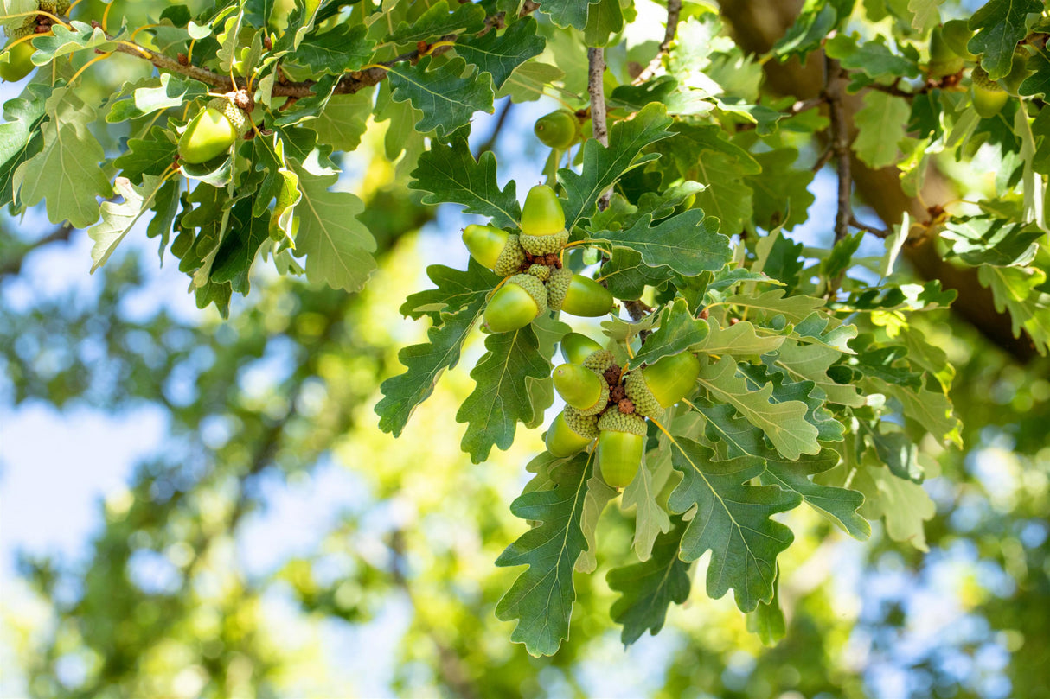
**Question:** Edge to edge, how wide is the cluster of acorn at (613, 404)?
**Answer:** 54 millimetres

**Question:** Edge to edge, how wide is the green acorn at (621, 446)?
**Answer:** 15 millimetres

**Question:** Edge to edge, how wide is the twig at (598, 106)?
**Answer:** 5 millimetres

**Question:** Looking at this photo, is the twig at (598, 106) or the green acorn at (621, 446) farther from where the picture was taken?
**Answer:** the twig

